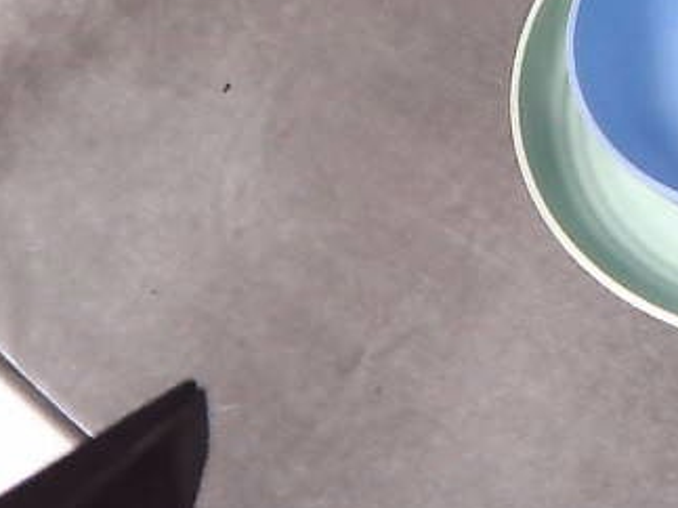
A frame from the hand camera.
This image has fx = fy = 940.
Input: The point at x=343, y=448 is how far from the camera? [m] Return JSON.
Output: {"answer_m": 0.362}
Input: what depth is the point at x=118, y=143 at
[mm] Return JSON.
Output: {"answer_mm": 467}
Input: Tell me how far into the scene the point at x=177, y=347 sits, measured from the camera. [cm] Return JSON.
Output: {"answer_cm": 41.1}
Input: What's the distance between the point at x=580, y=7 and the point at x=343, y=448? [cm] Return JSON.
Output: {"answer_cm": 18.3}
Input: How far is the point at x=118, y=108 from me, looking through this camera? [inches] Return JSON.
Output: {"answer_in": 18.7}
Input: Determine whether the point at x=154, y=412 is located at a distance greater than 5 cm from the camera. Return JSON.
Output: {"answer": true}
